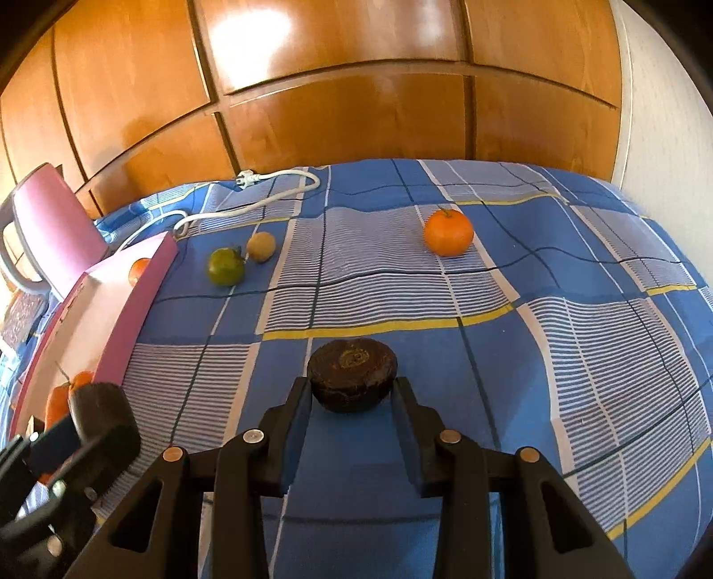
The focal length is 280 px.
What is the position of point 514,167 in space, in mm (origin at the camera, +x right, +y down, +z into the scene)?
(250, -217, 320)

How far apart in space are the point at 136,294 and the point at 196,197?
26.3 cm

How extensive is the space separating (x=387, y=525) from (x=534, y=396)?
91 mm

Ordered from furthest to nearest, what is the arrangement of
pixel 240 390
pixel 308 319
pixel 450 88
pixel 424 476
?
pixel 450 88, pixel 308 319, pixel 240 390, pixel 424 476

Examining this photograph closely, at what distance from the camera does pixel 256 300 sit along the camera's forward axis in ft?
0.656

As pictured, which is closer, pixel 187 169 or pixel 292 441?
pixel 292 441

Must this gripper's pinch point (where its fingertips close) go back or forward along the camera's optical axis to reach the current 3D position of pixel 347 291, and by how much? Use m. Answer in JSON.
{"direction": "forward", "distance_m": 0.062}

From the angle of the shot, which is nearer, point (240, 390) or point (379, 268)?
point (240, 390)

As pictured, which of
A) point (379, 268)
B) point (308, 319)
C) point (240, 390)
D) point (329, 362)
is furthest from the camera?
point (379, 268)

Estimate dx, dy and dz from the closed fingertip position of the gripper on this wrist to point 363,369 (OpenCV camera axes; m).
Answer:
(0.005, -0.011, -0.013)

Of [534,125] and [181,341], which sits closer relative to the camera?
[181,341]

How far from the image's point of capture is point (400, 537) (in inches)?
3.15

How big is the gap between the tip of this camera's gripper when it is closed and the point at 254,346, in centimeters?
7.7

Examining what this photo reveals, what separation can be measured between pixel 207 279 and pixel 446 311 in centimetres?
20.5

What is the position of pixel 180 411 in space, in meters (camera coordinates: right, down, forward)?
(-0.106, 0.064, 0.139)

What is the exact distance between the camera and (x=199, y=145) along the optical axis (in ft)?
1.149

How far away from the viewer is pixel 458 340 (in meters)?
0.149

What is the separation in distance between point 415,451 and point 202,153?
1.650ft

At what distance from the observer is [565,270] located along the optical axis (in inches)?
6.23

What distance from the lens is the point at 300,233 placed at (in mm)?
256

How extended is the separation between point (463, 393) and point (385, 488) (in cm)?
6.0

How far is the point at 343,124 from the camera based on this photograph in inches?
13.66

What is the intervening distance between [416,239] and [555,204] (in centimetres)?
18.0

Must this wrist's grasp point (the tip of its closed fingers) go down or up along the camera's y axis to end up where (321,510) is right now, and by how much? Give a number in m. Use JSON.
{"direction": "down", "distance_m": 0.050}

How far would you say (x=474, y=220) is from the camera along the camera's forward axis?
235 millimetres

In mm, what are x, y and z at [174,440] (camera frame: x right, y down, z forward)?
(-104, 78, 124)

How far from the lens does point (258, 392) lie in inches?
5.70
